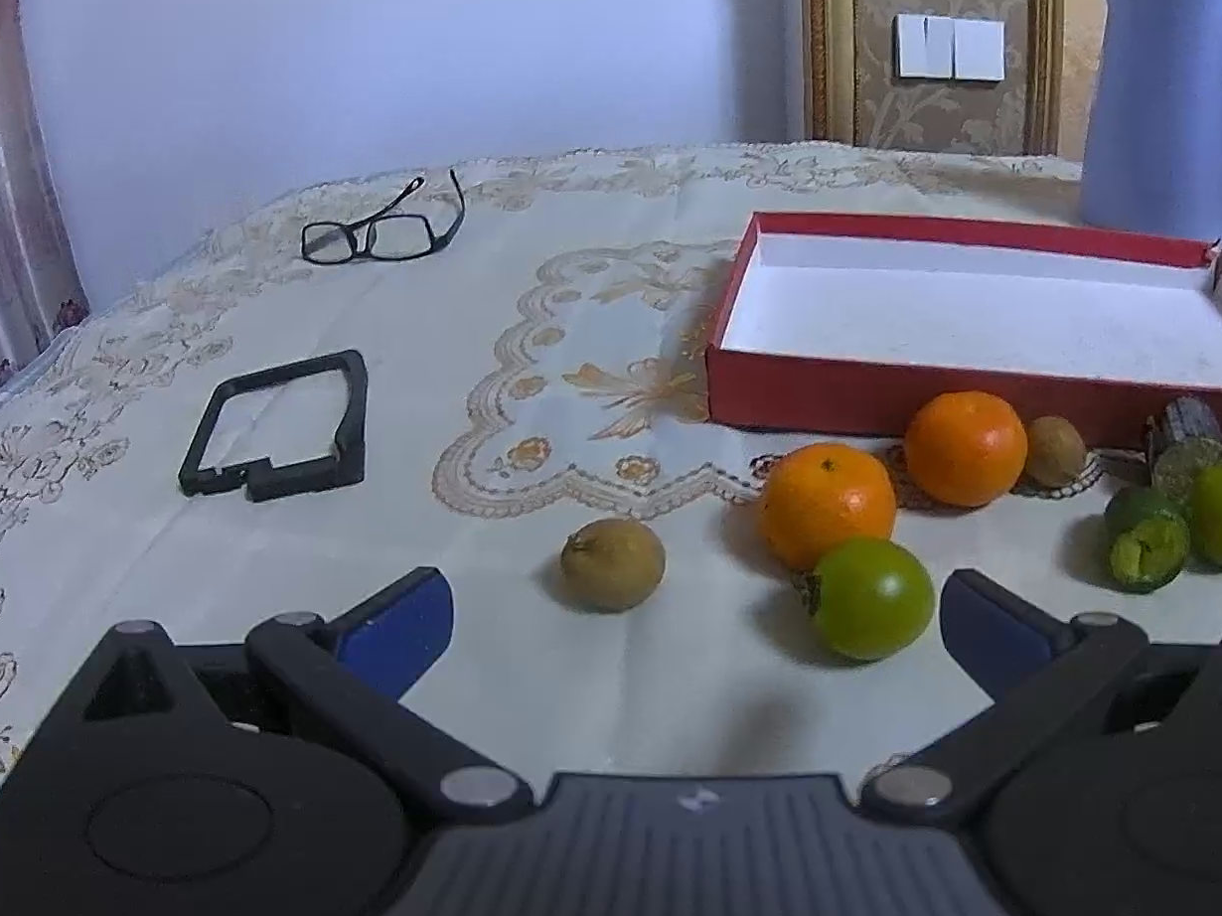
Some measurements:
Depth-wise, of the orange at x=831, y=494 and the red cardboard tray, the nearer is the orange.
The z-distance from the camera to the small yellow-brown fruit at x=610, y=561 is 20.7 centimeters.
A gripper closing on the small yellow-brown fruit at x=610, y=561 needs an opening of about 3.1 centimeters.
